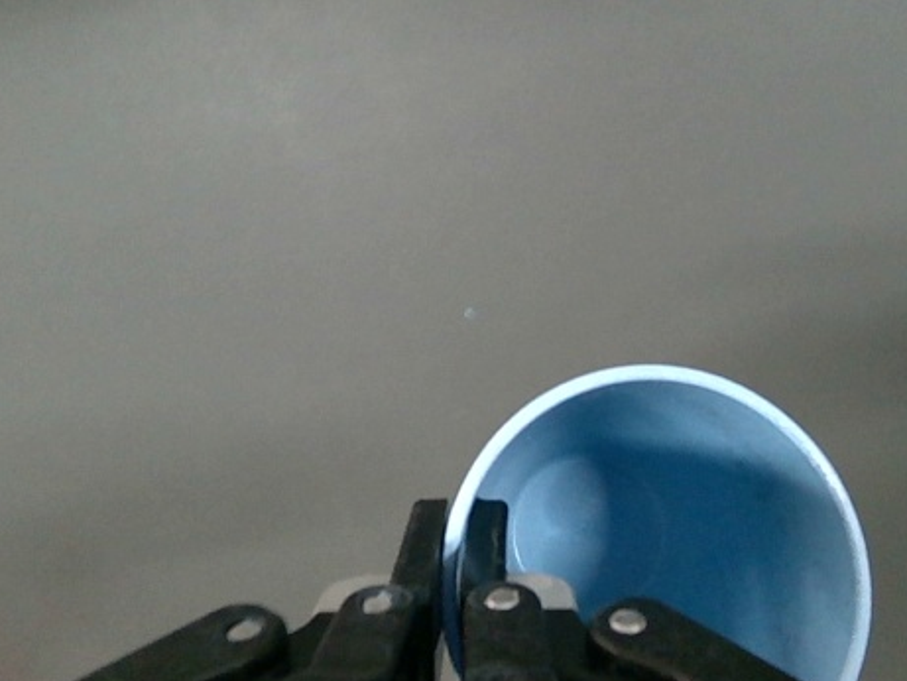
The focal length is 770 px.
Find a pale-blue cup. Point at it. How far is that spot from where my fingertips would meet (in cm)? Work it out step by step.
Where the fingertips would meet: pixel (461, 578), depth ≈ 16.4 cm
Pale-blue cup: pixel (662, 540), depth ≈ 20.8 cm
Ahead = object depth - fingertip depth = 20.8 - 16.4 = 4.4 cm
Right of the fingertips ≈ 5.2 cm
Down from the fingertips ≈ 0.6 cm
Distance = √(ahead² + right² + down²) = √(4.4² + 5.2² + 0.6²) = 6.8 cm
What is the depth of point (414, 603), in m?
0.122
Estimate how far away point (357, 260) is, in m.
0.554
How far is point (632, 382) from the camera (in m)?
0.167
